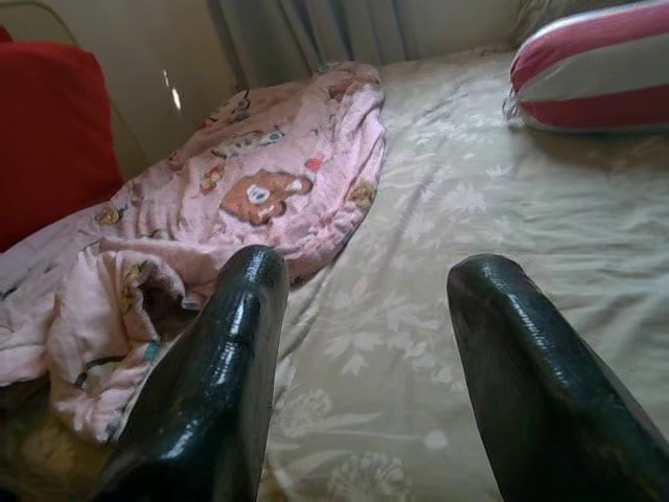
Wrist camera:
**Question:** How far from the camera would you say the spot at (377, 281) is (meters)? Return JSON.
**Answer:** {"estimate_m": 0.632}

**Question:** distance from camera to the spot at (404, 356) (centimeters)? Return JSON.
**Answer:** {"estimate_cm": 51.2}

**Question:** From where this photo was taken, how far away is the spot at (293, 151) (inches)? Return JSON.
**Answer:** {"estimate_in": 42.0}

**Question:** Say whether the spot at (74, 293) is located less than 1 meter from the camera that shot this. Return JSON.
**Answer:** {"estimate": true}

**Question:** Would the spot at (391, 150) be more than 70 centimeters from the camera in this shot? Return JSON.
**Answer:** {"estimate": true}

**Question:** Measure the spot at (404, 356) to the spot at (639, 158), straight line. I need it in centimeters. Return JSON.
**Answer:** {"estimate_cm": 55.5}

